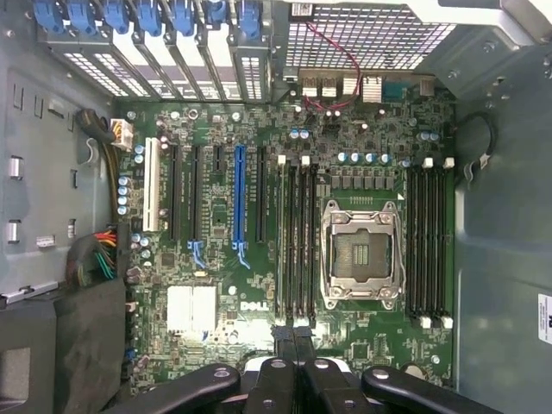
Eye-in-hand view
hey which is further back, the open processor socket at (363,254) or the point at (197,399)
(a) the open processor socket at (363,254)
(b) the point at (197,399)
(a) the open processor socket at (363,254)
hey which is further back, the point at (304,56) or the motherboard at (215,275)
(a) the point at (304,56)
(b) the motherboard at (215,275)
(b) the motherboard at (215,275)
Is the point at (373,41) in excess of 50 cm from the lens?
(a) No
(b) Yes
(a) No
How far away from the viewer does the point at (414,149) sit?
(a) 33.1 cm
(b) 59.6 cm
(a) 33.1 cm
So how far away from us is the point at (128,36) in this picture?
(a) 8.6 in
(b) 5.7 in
(a) 8.6 in
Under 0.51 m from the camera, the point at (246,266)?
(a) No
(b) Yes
(b) Yes
